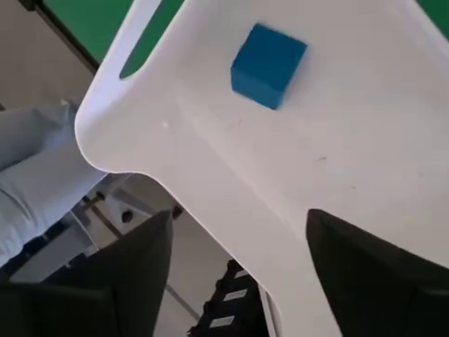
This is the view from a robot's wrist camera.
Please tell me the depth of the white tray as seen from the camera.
roughly 17.7 cm

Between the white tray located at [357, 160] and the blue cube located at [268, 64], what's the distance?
roughly 7.8 cm

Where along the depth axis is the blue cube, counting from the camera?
roughly 15.8 cm

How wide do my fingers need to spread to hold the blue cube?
roughly 3.2 cm

